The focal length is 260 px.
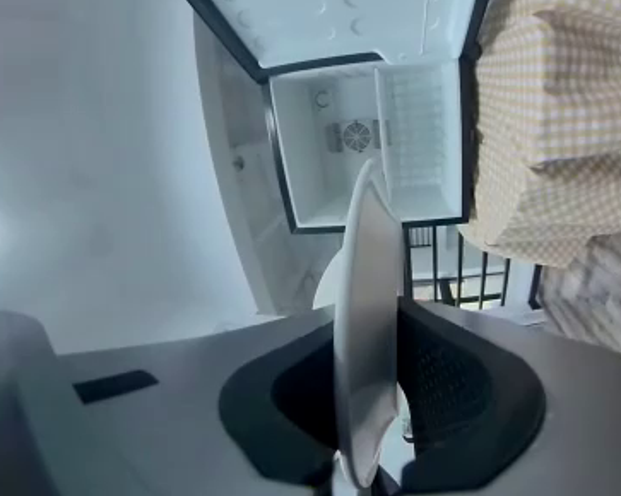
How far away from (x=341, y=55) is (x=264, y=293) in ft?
6.96

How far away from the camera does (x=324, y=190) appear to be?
32.22 inches

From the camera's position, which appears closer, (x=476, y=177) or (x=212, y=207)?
(x=476, y=177)

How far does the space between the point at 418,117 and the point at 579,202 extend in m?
0.48

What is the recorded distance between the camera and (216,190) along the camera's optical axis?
178.8 cm

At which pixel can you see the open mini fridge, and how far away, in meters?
(370, 139), 0.689 meters

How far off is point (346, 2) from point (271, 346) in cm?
42.8

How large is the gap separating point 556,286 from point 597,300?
38.9cm

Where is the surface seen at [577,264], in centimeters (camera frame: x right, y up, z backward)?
(135.6, -19.2, -94.0)

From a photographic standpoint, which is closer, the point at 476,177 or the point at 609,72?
the point at 609,72

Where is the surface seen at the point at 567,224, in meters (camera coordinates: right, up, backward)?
(0.430, 0.010, -0.310)

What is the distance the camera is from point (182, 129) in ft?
5.43

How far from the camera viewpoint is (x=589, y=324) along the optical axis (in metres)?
0.87

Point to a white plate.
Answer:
(366,300)

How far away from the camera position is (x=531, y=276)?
1.38m

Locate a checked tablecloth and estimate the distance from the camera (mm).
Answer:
(567, 106), 181 mm

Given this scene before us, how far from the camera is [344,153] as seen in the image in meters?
0.74

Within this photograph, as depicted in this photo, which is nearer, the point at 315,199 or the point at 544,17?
the point at 544,17

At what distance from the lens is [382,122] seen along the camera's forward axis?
53.3 cm

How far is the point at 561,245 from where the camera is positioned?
44.2 centimetres
